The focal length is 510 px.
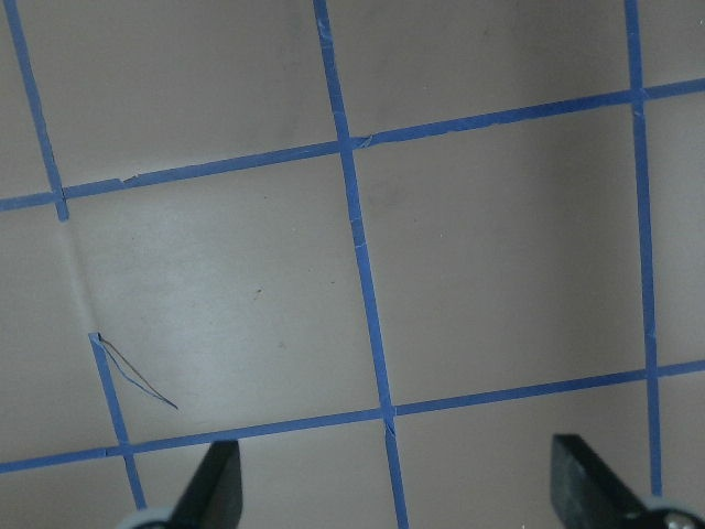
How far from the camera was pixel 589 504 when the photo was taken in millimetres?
121

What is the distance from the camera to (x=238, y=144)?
421 mm

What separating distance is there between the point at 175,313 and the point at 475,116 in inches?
12.08

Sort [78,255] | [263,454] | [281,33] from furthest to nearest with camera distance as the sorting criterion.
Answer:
[263,454], [78,255], [281,33]

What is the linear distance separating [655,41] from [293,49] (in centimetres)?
28.9

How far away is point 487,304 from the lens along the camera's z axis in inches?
17.57

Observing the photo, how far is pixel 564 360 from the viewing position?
1.495 feet

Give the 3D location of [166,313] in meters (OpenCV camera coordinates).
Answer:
(-0.170, 0.046, 0.450)

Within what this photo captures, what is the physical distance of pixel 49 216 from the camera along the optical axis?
17.06 inches

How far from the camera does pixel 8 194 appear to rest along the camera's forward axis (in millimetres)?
430

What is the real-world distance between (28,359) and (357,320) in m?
0.30

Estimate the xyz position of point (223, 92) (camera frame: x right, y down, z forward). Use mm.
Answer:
(-110, -137, 413)

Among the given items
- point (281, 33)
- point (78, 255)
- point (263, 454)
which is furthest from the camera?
point (263, 454)

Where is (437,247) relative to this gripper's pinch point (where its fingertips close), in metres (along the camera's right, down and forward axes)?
(0.057, -0.072, 0.277)

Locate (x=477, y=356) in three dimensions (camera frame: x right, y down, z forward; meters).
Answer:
(0.106, 0.085, 0.456)

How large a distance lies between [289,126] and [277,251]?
4.16 inches

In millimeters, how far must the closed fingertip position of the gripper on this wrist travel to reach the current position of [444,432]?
333

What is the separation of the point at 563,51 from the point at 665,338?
10.42 inches

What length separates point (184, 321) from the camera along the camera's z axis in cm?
45.1

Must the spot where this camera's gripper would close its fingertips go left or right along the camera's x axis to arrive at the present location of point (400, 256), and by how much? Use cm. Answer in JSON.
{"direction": "right", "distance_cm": 2.5}

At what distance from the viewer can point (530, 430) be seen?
46.9cm

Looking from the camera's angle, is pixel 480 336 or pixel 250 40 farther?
pixel 480 336

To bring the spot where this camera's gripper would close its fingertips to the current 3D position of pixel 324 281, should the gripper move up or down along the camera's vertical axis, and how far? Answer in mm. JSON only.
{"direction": "up", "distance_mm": 42}

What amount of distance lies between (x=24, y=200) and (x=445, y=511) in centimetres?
47.2

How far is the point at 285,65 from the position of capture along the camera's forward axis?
40.9 centimetres

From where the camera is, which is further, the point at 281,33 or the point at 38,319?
the point at 38,319
